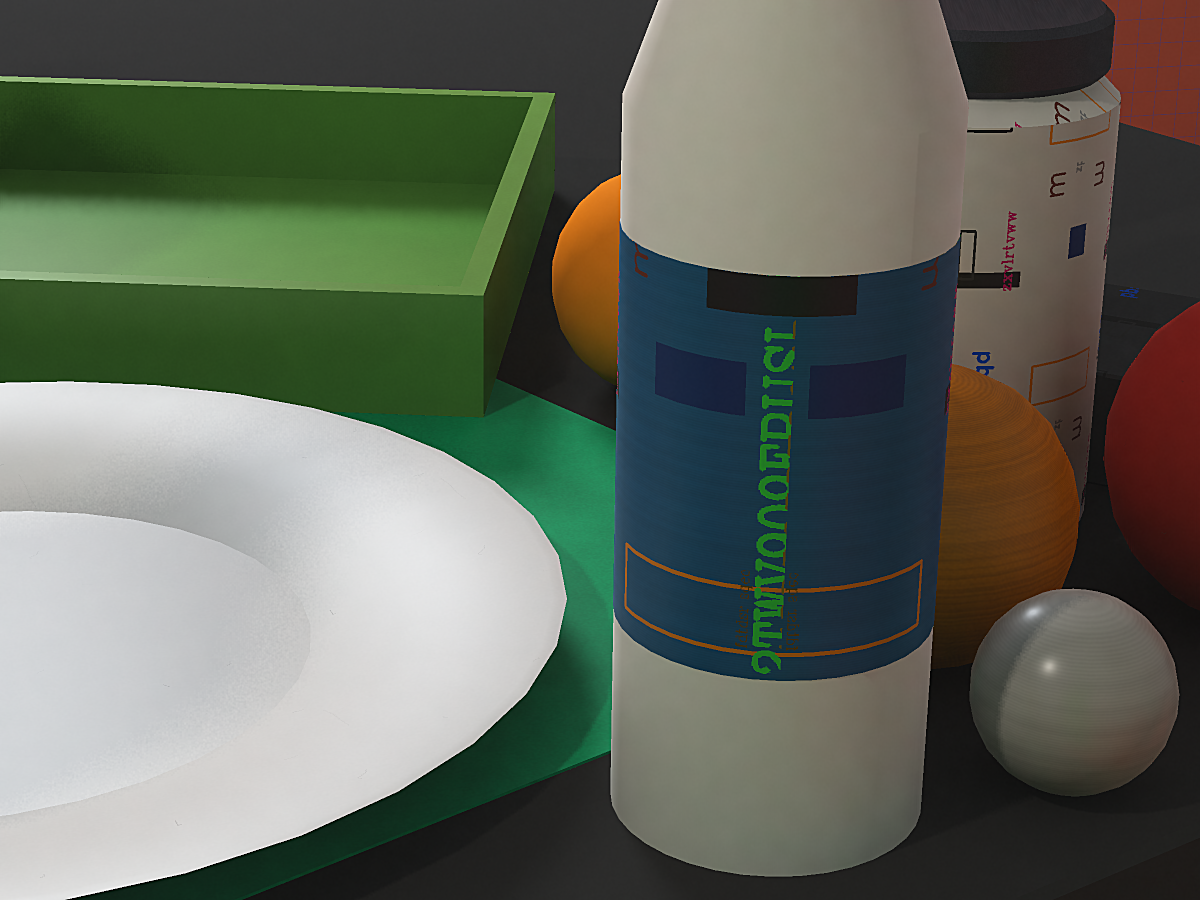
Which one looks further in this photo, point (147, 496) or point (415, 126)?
point (415, 126)

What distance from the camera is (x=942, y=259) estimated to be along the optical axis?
0.439m

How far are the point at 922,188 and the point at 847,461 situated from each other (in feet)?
0.159

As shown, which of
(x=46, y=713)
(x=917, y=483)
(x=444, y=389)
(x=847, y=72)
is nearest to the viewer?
(x=847, y=72)

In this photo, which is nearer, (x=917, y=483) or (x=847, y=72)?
(x=847, y=72)

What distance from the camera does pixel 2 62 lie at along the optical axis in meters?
1.053

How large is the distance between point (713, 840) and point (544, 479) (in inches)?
7.42

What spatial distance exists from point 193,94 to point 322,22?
265mm

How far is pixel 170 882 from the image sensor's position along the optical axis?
0.463 metres

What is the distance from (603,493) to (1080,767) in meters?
0.185

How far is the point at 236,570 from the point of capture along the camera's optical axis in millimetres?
579

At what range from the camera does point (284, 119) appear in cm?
87.7

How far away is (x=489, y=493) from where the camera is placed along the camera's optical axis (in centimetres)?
59.0

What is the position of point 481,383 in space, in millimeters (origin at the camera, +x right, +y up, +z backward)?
(-31, 18, -678)

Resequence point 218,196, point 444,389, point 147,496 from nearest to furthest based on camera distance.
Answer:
point 147,496
point 444,389
point 218,196

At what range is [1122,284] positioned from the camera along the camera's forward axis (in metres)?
0.798

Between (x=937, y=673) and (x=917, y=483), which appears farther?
(x=937, y=673)

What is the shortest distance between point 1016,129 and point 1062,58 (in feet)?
0.061

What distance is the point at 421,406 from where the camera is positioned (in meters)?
0.682

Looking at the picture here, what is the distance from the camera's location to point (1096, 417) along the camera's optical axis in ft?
2.096

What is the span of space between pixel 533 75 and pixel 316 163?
7.31 inches

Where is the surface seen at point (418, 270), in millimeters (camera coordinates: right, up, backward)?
(-56, 55, -790)

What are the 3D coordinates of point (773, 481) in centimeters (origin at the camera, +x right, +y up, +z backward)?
(3.0, -0.5, -44.0)
